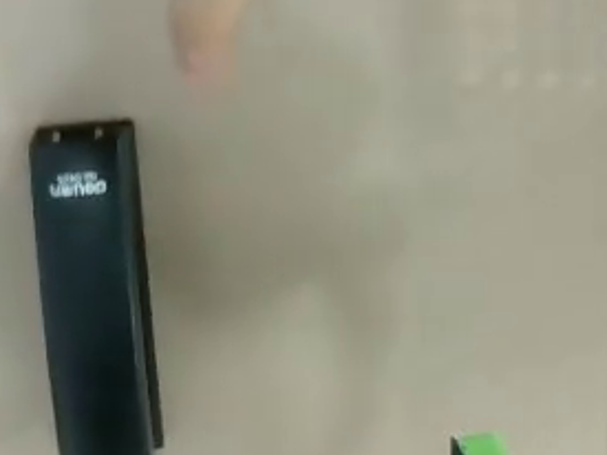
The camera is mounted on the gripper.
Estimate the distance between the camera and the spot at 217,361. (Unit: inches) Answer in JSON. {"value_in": 11.1}
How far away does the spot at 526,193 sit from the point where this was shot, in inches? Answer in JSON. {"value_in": 11.9}
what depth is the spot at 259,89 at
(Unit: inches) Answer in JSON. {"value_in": 10.5}
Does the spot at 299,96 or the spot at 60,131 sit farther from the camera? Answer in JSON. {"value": "spot at 299,96"}
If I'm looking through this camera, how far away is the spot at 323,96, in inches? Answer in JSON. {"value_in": 10.8}
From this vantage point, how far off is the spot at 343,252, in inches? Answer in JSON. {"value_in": 11.3}
